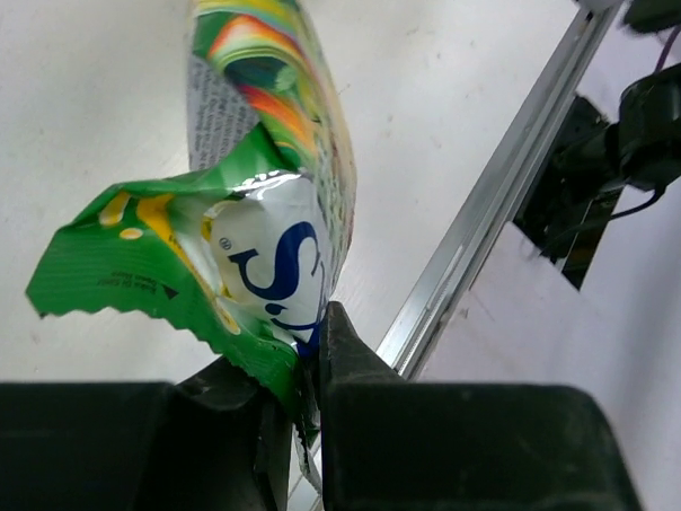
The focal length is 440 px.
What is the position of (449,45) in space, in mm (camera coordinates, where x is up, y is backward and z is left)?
(216, -459, -112)

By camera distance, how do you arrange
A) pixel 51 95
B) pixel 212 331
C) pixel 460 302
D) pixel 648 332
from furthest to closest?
pixel 648 332
pixel 460 302
pixel 51 95
pixel 212 331

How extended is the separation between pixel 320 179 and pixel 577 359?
45.4 cm

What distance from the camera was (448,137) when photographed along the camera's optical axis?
17.15 inches

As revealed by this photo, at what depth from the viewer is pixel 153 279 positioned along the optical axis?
72 mm

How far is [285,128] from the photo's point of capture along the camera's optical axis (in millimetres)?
89

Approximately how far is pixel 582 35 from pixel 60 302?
2.192ft

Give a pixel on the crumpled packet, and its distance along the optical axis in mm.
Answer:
(271,229), 83 mm

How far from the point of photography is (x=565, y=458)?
0.031 meters

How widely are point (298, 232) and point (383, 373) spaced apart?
0.032 m

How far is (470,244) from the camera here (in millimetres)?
423

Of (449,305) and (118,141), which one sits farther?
(449,305)

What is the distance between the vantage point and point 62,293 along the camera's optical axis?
65 mm

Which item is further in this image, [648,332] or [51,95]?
[648,332]

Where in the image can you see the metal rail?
(483, 245)

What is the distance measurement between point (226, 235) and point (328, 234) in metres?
0.027

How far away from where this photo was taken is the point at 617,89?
56.0 centimetres

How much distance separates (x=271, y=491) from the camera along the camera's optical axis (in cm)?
7.1

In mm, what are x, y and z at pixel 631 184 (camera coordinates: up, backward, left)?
(66, -415, -270)
